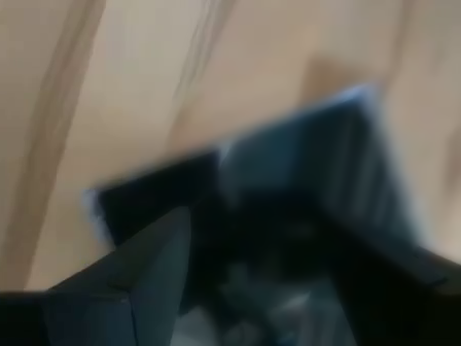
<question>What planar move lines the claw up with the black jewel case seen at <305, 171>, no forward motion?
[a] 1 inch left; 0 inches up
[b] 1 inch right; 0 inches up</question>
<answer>b</answer>
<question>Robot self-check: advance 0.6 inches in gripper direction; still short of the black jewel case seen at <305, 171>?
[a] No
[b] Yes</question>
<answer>b</answer>
